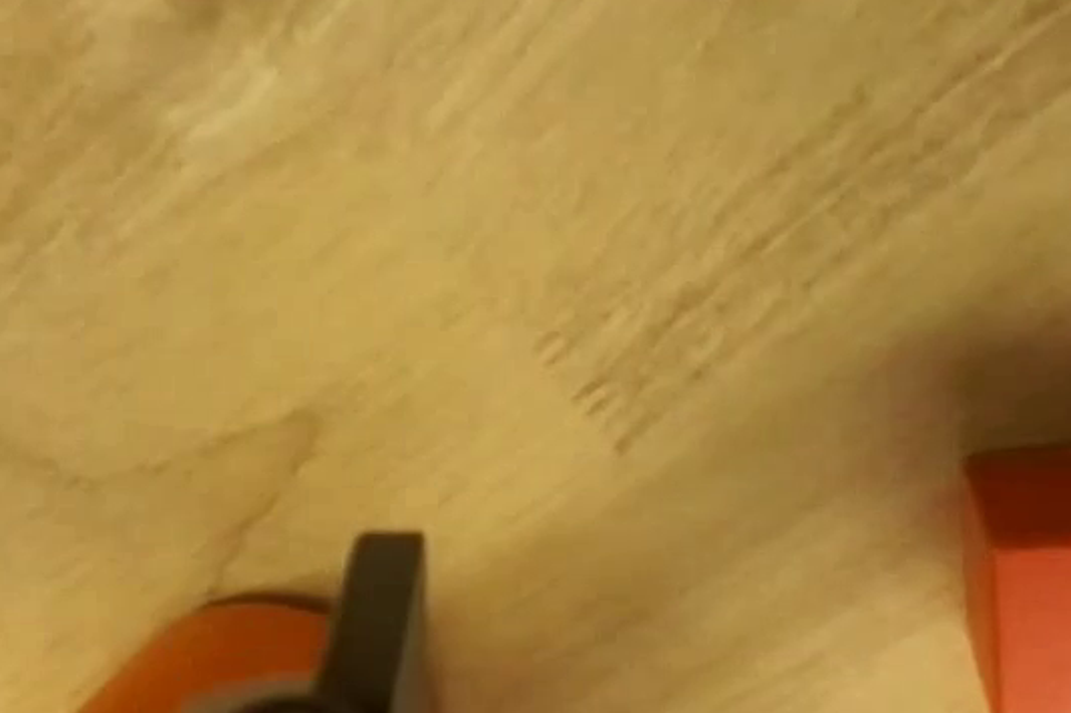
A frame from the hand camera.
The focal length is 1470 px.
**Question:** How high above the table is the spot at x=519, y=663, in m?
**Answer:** 0.000 meters

